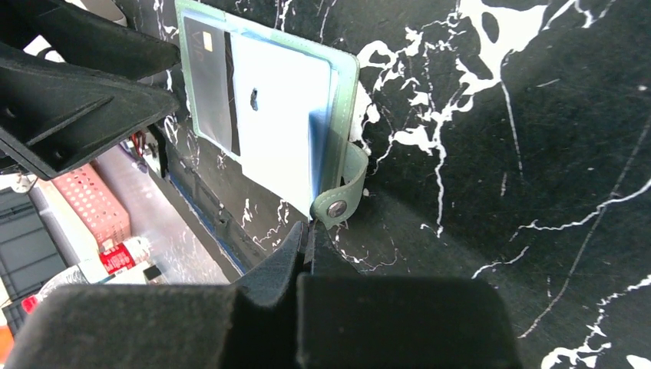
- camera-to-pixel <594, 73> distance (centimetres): 9.3
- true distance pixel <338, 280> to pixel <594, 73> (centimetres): 10.4
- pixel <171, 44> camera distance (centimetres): 25.3
